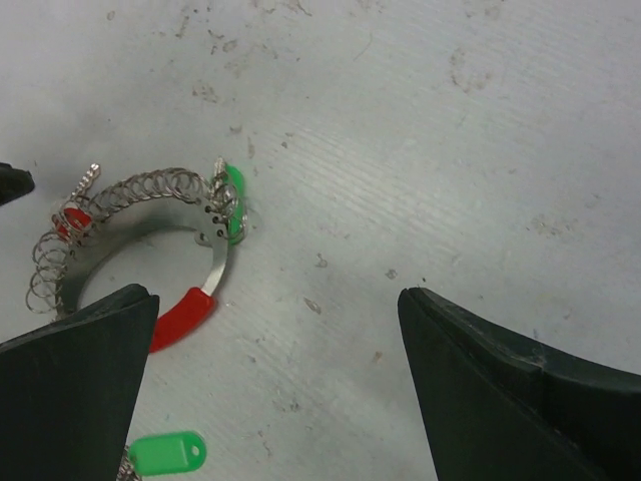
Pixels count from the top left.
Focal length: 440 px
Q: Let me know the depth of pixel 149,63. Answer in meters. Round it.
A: 0.28 m
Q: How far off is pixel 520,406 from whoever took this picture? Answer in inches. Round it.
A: 3 in
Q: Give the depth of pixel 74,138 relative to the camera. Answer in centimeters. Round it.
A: 29 cm
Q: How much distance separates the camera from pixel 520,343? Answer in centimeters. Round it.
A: 9 cm
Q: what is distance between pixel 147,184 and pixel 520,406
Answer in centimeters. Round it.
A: 25 cm
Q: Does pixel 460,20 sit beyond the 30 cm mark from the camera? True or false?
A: False
